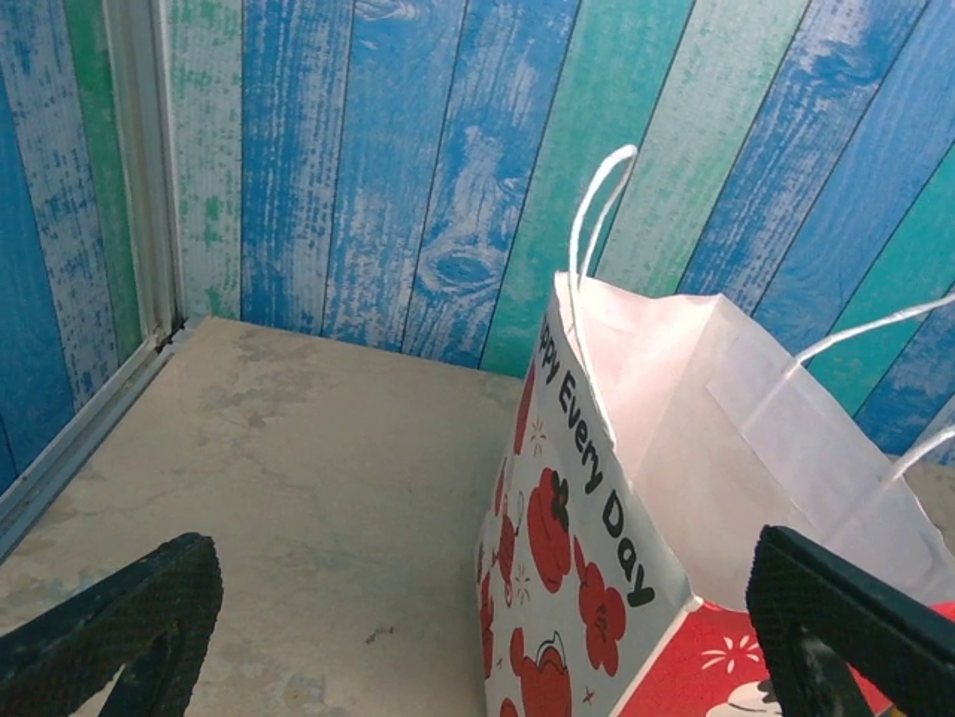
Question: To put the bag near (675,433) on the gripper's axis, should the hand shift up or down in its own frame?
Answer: down

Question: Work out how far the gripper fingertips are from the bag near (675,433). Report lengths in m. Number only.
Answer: 0.324

